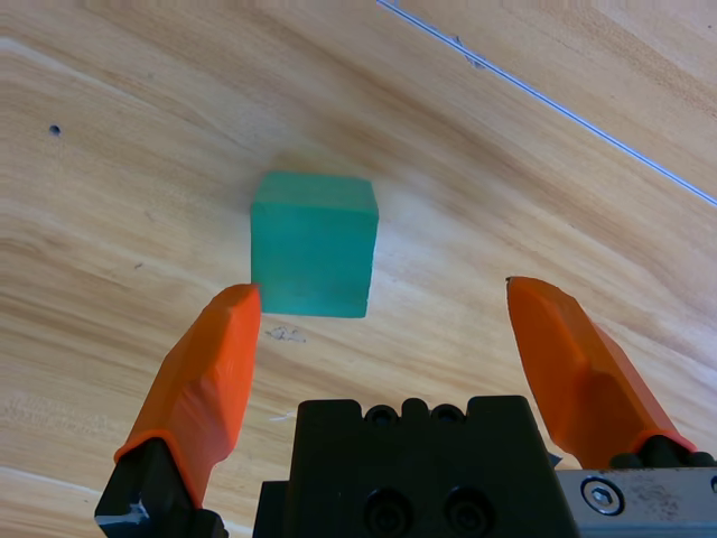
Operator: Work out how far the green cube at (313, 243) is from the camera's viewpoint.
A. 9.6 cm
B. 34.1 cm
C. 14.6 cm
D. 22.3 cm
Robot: C. 14.6 cm
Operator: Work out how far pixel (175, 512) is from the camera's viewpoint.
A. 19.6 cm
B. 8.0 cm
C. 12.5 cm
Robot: B. 8.0 cm
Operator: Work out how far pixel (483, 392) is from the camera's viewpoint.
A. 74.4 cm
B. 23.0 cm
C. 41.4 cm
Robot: B. 23.0 cm
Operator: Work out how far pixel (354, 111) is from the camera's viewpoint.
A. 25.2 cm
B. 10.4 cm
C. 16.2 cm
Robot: C. 16.2 cm
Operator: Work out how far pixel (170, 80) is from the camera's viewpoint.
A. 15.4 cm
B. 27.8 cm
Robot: A. 15.4 cm
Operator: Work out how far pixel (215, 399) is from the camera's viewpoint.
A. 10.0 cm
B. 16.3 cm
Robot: A. 10.0 cm
